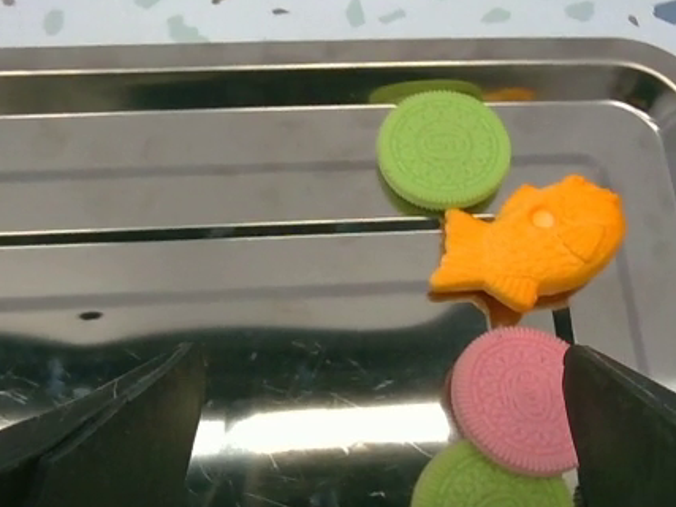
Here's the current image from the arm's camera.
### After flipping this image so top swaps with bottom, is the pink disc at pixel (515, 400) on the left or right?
Right

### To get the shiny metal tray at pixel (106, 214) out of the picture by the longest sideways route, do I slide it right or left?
Right

